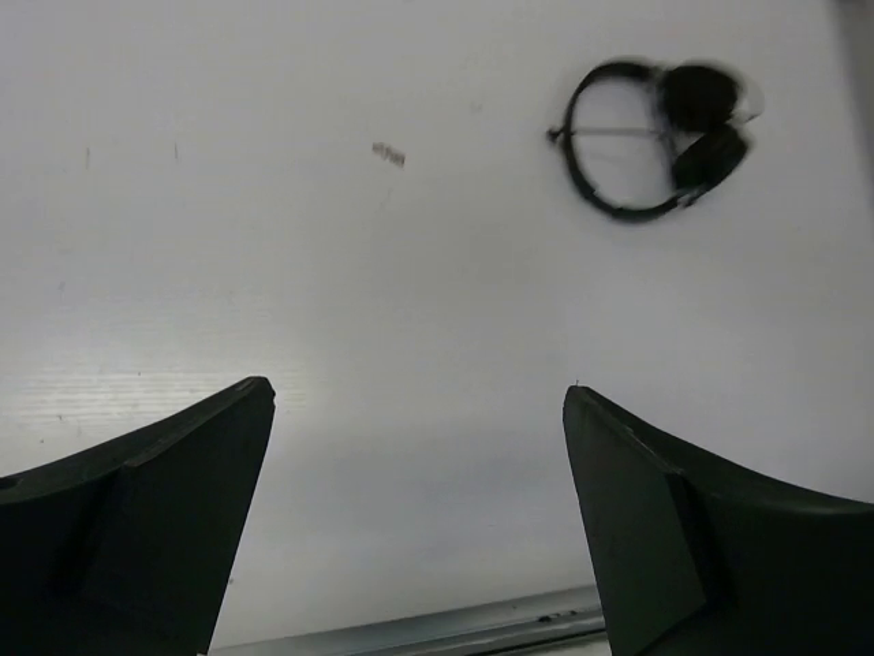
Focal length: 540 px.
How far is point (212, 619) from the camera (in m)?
0.115
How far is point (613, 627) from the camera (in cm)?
10.8
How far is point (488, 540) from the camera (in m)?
0.438
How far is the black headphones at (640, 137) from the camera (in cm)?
51.8
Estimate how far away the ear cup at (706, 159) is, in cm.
49.4
